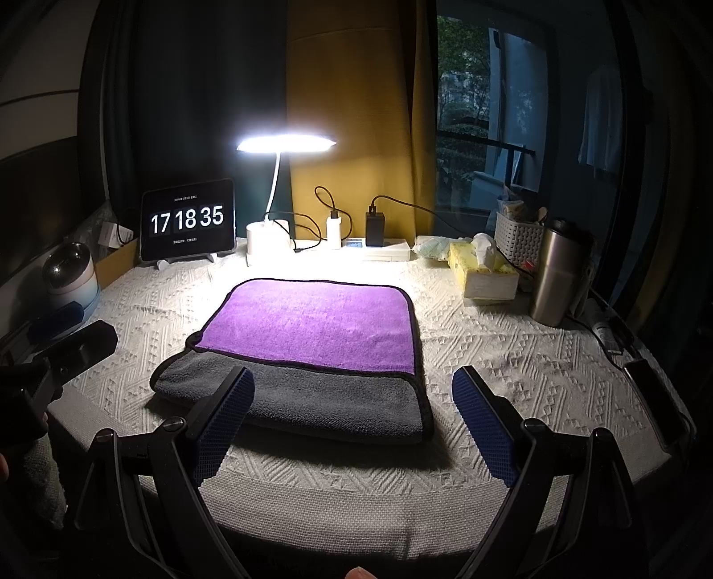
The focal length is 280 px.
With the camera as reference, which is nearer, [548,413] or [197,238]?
[548,413]

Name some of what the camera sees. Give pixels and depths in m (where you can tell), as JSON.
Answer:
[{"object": "tablet clock", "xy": [188, 223], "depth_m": 0.557}, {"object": "power strip", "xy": [379, 250], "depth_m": 0.583}, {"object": "phone", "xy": [655, 397]}, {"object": "tissue box", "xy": [481, 272], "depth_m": 0.389}, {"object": "lit desk lamp", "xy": [285, 143], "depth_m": 0.382}]

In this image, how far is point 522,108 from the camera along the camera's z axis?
170.3 centimetres

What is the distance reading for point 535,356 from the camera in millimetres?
309

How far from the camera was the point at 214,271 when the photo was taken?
1.708 ft

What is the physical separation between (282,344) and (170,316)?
0.217 m

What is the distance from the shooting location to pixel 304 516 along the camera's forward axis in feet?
0.536

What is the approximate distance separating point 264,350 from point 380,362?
149 mm

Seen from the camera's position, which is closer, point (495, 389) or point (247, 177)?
point (495, 389)

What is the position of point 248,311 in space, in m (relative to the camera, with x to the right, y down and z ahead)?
(-0.163, 0.031, 0.406)

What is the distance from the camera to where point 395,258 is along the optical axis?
0.590 m

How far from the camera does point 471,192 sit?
2.585m

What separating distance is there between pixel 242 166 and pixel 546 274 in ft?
2.182

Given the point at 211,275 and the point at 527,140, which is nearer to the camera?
the point at 211,275

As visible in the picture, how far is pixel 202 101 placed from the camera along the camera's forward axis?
479 mm

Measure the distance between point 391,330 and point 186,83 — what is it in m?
0.741

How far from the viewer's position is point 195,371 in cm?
27.6

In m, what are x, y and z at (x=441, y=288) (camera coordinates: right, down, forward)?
(0.162, -0.005, 0.488)
